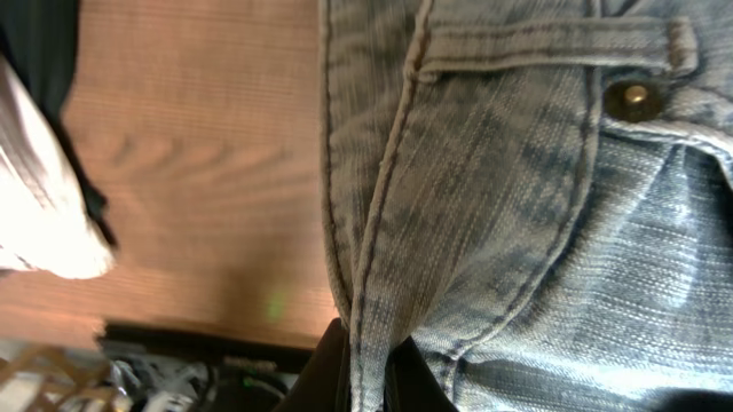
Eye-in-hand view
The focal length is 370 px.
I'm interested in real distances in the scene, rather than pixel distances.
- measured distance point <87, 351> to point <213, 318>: 0.176 m.
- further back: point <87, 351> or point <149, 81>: Point <87, 351>.
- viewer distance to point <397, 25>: 0.158 m.
